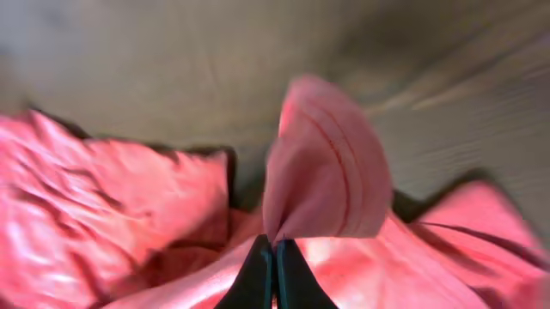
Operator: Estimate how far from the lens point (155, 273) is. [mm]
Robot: 318 mm
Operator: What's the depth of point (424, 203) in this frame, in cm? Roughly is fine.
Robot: 23 cm
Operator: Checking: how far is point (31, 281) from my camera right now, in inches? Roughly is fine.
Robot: 15 in
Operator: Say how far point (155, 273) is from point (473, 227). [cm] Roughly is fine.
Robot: 32 cm
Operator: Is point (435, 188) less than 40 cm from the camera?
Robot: yes
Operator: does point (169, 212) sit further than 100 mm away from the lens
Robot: yes
